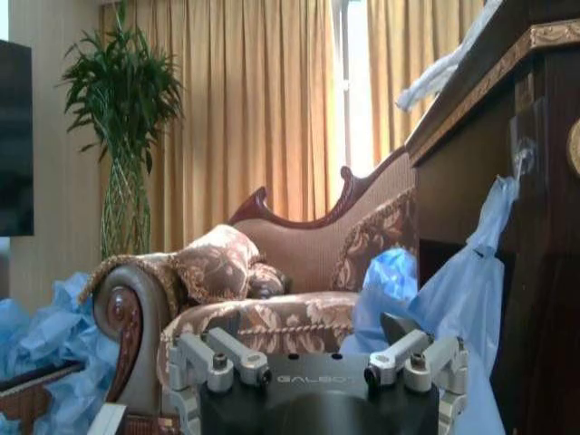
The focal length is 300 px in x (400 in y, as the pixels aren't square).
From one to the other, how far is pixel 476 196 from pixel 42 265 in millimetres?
2868

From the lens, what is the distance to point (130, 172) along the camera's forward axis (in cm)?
210.5

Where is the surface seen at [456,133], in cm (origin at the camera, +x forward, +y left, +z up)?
(41.7, -23.2, 9.5)

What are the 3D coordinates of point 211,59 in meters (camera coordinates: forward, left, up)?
(2.678, 0.740, 1.119)

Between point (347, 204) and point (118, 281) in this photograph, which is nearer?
point (118, 281)

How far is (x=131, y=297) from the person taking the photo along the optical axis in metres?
1.139

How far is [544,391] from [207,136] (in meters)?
2.768

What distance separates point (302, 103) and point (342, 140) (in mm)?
421

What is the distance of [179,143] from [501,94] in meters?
2.830

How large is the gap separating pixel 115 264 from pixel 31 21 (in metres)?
1.981

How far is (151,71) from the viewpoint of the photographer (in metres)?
2.019

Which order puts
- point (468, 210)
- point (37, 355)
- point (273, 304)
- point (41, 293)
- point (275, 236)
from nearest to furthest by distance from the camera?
point (468, 210) → point (273, 304) → point (37, 355) → point (275, 236) → point (41, 293)

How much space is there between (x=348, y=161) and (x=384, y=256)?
1.213 meters

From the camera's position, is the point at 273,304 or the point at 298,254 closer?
the point at 273,304

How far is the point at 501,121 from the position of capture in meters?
0.291

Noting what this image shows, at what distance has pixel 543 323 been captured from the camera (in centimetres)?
23.0

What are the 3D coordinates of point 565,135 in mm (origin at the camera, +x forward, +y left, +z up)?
(223, -207, 50)

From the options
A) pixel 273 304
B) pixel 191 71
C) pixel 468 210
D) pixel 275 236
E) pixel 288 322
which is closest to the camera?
pixel 468 210

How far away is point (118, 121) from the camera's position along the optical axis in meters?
1.987

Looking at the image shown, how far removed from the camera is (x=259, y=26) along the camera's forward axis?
102.42 inches

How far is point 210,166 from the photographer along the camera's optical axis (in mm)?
2731

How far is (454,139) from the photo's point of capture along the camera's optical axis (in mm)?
428
